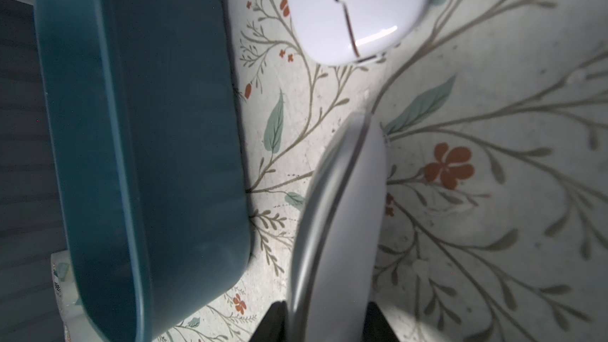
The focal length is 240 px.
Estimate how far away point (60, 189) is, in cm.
18.7
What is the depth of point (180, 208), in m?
0.111
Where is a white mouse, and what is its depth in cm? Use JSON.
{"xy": [356, 10], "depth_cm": 7.9}
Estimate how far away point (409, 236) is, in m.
0.095
